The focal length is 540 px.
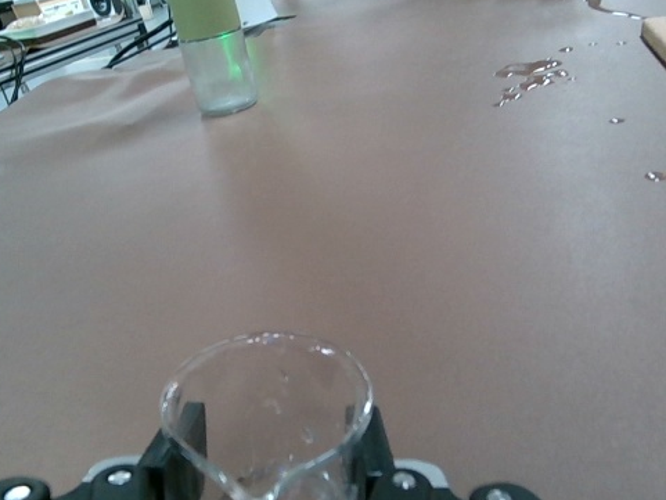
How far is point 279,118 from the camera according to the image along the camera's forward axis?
0.55m

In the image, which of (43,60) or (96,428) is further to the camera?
(43,60)

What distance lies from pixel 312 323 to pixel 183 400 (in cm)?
10.8

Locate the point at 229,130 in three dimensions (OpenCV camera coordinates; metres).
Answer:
(-0.107, -0.122, 0.543)

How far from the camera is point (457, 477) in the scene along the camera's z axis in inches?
7.08

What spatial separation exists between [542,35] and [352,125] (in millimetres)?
319

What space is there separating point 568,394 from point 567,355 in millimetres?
20

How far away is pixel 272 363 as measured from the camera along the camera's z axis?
197mm

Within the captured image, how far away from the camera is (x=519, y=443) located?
186 millimetres

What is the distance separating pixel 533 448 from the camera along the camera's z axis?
184 millimetres

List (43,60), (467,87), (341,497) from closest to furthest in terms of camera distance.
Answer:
(341,497) < (467,87) < (43,60)

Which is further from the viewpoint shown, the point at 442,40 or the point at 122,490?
the point at 442,40

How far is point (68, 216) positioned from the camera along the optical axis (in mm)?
422

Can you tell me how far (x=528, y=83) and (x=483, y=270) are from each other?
30.9 centimetres

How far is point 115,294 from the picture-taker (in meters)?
0.31

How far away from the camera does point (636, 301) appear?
0.24 metres

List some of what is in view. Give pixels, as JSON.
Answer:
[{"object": "beaker", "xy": [267, 424]}]

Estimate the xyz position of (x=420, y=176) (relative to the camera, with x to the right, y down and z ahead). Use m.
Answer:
(0.061, -0.052, 0.377)
